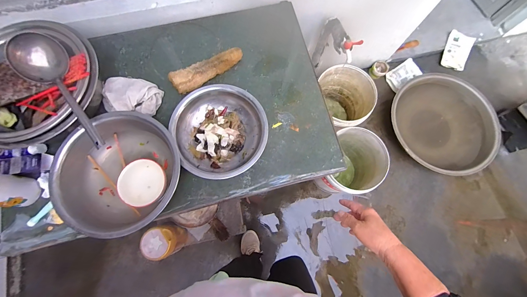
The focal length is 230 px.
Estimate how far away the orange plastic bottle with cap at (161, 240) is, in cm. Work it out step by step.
Edges: (142, 254), (185, 229)
Actual size: about 21.5 cm
Size in the image = sqrt((185 - 142)^2 + (254 - 229)^2) = 50 px
Distance = focal length * actual size / size in the image = 230 * 21.5 / 50 = 98.9 cm
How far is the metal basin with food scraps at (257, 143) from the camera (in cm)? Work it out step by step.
Edges: (168, 129), (268, 129)
Actual size: about 29.5 cm
Size in the image = 268 - 168 = 100 px
Distance = focal length * actual size / size in the image = 230 * 29.5 / 100 = 67.8 cm
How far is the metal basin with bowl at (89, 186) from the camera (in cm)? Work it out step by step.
Edges: (49, 174), (180, 174)
Actual size: about 35.6 cm
Size in the image = 180 - 49 = 131 px
Distance = focal length * actual size / size in the image = 230 * 35.6 / 131 = 62.5 cm
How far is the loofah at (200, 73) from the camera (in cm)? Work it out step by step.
Edges: (171, 83), (242, 55)
Actual size: about 24.0 cm
Size in the image = sqrt((242 - 171)^2 + (83 - 55)^2) = 76 px
Distance = focal length * actual size / size in the image = 230 * 24.0 / 76 = 72.6 cm
